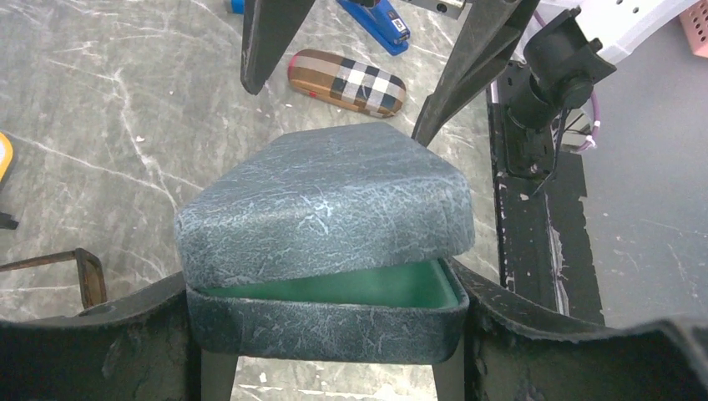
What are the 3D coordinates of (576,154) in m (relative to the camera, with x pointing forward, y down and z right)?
(0.501, -0.068, 0.313)

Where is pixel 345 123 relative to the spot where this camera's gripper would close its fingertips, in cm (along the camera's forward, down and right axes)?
(33.3, -12.4, -0.4)

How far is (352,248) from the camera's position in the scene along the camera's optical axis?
7.7 centimetres

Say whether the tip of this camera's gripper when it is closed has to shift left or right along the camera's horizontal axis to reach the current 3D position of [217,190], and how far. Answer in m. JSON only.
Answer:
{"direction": "left", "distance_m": 0.028}

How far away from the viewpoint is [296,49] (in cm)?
52.2

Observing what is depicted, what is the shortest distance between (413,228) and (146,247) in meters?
0.397

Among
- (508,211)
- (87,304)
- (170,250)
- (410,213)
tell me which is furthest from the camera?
(508,211)

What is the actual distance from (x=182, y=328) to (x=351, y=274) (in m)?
0.041

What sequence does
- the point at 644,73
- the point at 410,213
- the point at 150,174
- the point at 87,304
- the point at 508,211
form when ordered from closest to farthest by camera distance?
the point at 410,213 → the point at 87,304 → the point at 150,174 → the point at 508,211 → the point at 644,73

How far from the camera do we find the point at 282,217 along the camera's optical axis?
7.6 centimetres

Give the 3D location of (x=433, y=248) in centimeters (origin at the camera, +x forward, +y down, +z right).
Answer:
(7.8, 1.0, 1.7)

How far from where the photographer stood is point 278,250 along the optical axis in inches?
3.02

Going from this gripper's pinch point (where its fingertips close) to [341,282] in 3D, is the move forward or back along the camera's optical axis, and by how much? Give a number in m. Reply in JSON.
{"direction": "back", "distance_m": 0.067}

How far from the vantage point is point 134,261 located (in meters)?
0.384

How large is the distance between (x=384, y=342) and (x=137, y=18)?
61.1 cm

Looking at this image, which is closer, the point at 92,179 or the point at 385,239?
the point at 385,239

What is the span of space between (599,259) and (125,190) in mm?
577

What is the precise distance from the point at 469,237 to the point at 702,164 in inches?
26.10

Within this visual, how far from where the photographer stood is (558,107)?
42.9 centimetres

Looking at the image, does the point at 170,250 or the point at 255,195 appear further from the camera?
the point at 170,250

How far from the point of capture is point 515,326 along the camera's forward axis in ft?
0.210

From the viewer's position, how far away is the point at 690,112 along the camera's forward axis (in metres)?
0.562

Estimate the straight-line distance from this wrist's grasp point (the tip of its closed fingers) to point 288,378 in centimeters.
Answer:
26.9

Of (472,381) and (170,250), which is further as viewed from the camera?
(170,250)

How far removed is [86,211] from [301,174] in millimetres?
415

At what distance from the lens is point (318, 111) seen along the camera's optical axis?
0.485m

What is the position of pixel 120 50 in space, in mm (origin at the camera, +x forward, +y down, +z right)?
(488, -208, -318)
